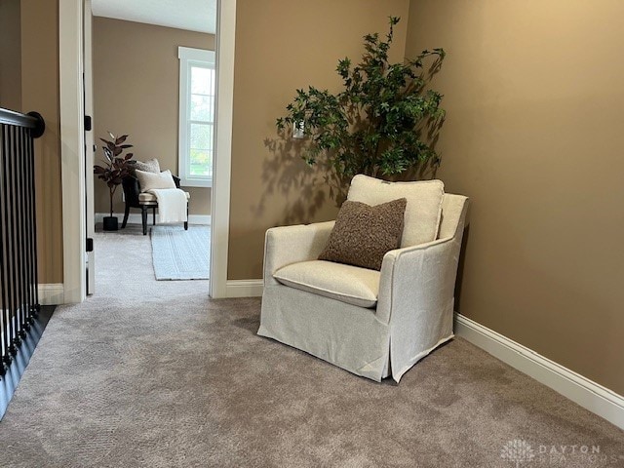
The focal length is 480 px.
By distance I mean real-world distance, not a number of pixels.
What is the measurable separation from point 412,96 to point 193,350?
1.94 meters

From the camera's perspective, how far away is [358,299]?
210 cm

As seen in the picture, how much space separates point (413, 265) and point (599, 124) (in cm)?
94

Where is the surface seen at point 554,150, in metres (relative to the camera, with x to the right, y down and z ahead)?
(1.09, -0.37, 2.14)

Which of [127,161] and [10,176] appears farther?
[127,161]

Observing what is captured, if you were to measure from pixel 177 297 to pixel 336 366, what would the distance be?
1.34 meters

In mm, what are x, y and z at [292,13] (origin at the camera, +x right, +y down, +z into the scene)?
(-119, -1386, 3000)

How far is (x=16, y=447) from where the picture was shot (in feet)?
4.91

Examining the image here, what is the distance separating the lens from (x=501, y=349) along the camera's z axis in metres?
2.42

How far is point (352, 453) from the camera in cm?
157

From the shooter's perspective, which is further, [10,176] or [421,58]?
[421,58]

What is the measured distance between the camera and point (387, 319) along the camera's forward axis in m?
2.03

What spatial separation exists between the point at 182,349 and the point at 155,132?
15.0ft

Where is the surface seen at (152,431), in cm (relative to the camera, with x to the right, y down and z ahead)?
(-54, 67, 162)

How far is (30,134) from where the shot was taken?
2.59 metres

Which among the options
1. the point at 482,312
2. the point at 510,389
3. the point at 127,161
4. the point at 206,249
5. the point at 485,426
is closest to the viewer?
the point at 485,426

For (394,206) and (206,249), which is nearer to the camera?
(394,206)

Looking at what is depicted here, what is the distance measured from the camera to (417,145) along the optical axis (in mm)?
2990

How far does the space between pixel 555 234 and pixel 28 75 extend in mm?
2810

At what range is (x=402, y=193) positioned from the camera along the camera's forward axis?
8.48 ft

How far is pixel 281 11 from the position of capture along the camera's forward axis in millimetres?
2975

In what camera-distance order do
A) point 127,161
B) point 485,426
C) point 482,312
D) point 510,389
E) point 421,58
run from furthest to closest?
1. point 127,161
2. point 421,58
3. point 482,312
4. point 510,389
5. point 485,426

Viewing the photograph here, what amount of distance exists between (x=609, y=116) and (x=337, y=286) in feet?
4.28
